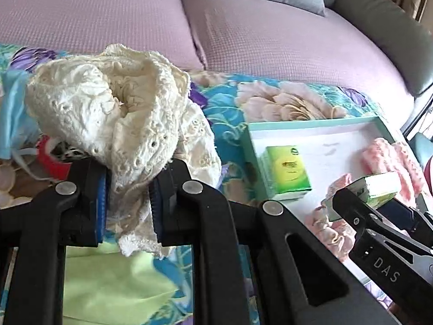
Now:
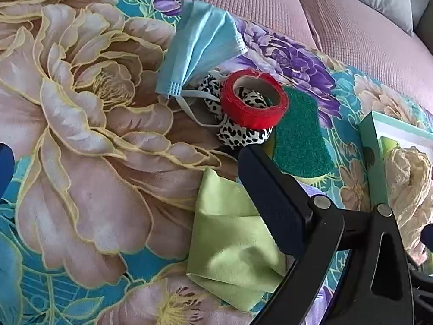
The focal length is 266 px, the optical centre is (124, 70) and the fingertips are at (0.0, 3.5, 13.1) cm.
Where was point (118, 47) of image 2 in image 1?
out of view
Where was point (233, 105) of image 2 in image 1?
[45, 164]
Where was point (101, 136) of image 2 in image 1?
out of view
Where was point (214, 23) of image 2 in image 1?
[21, 93]
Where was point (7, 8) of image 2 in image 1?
out of view
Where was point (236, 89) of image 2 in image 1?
[53, 147]
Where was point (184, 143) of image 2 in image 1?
[25, 197]
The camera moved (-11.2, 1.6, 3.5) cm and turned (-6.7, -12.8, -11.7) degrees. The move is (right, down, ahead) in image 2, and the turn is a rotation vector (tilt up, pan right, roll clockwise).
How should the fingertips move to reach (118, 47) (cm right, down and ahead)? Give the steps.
Same point in image 1: out of view, so can't triangulate
Depth by eye ≈ 28.2 cm
Right of the camera = (x - centre x) × depth / focal length = (118 - 124) × 28.2 / 266 = -0.6 cm
Down from the camera = (y - centre y) × depth / focal length = (47 - 70) × 28.2 / 266 = -2.4 cm
Offset = (right, down, depth) - fingertips = (-0.6, -2.4, 28.2) - (0.0, 3.5, 13.1) = (-0.6, -5.9, 15.1) cm
Is that point where the fingertips would close? no
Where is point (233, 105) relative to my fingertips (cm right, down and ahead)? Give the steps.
Same point in image 1: (45, 164)
Lens distortion: too large to triangulate
Depth by eye ≈ 18.7 cm
Right of the camera ≈ 8.2 cm
Down from the camera ≈ 2.7 cm
Offset = (right, down, depth) - fingertips = (8.2, 2.7, 18.7) - (0.0, 3.5, 13.1) = (8.2, -0.8, 5.6) cm
Is that point where the fingertips would close? no
